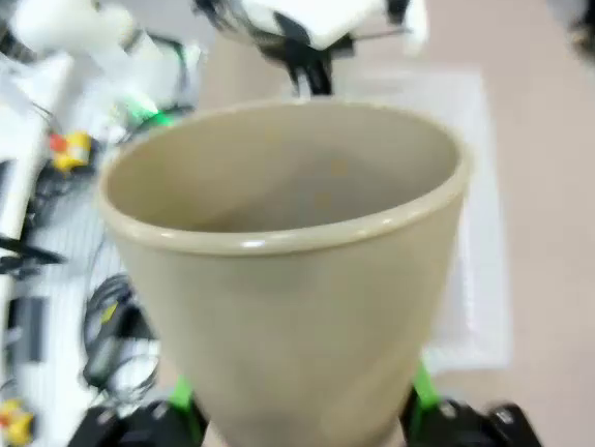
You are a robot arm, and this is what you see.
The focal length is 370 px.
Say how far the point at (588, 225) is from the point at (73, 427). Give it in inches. 35.4
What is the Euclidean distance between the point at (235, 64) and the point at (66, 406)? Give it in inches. 28.1
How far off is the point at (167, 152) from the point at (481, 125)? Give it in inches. 16.9
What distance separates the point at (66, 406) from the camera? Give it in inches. 23.3
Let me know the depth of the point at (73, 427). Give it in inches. 22.3
